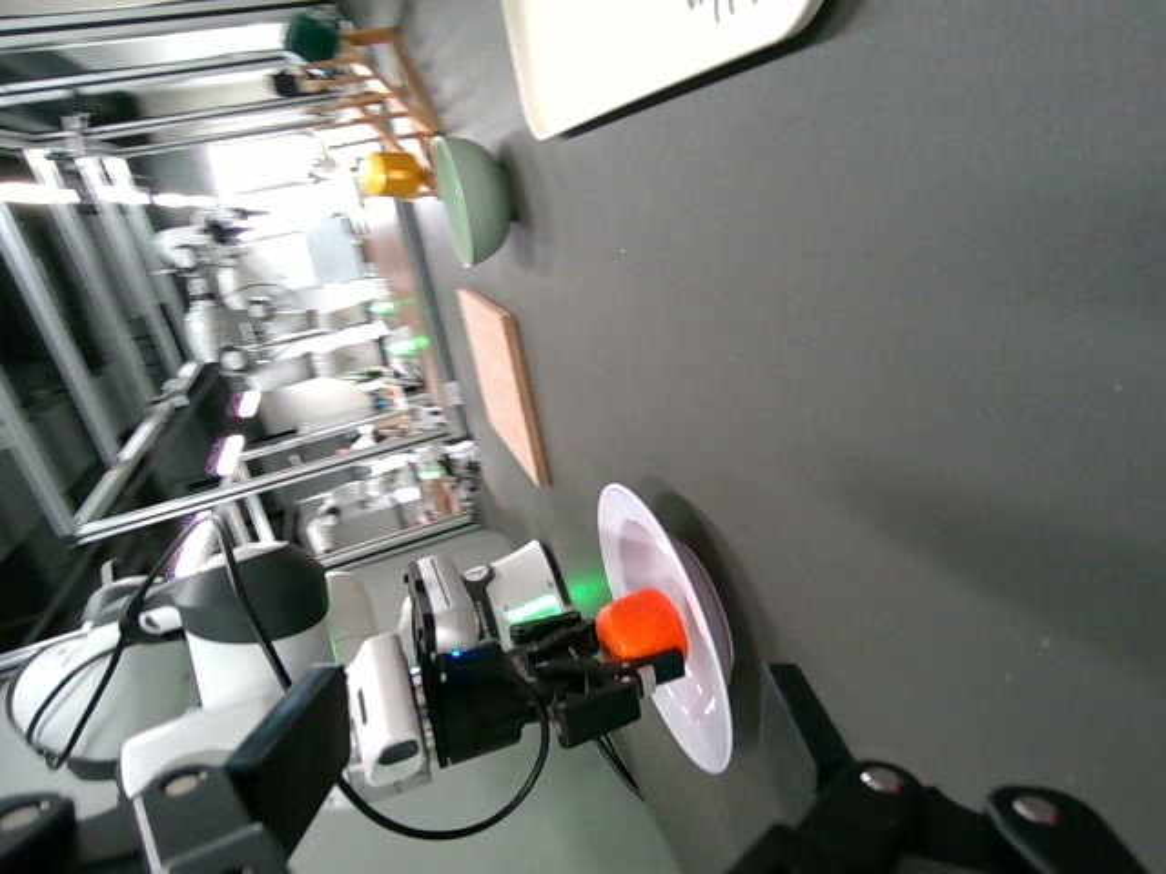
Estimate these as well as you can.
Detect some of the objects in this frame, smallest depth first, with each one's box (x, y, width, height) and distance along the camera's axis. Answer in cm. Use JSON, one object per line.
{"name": "white tray", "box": [503, 0, 319, 140], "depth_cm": 44.6}
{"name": "white plate", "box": [598, 484, 134, 290], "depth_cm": 56.9}
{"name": "green bowl", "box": [432, 137, 82, 131], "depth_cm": 68.5}
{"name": "wooden board", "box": [459, 290, 91, 196], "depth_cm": 95.4}
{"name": "wooden rack", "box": [301, 27, 140, 144], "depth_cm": 103.3}
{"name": "yellow cup", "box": [363, 151, 67, 47], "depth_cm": 106.0}

